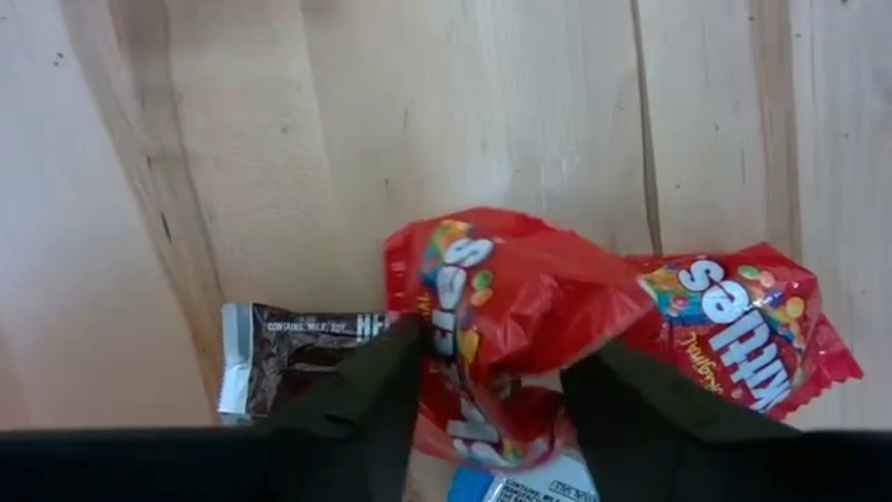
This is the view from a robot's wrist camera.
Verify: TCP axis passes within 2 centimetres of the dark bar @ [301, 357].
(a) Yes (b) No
b
